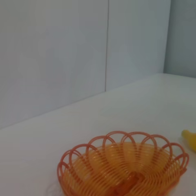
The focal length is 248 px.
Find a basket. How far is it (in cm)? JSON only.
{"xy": [123, 167], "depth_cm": 34.6}
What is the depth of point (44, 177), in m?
0.348
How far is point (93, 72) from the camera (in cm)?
65.9
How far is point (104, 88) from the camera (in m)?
0.717
